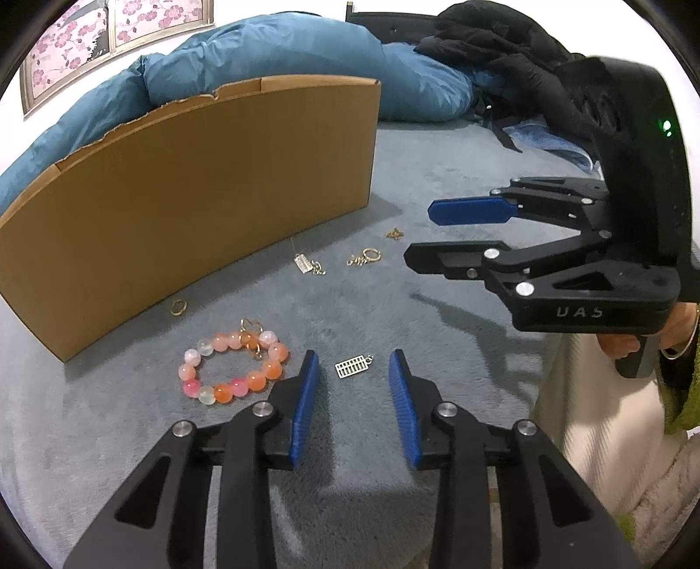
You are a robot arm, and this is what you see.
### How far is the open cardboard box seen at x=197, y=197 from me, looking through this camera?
126 mm

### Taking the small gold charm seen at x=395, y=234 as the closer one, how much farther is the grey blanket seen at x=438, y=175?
94 mm

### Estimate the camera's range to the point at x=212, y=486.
85 mm

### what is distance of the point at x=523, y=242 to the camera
207 mm

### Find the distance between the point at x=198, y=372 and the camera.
121 mm

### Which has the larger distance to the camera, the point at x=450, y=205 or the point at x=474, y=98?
the point at x=474, y=98

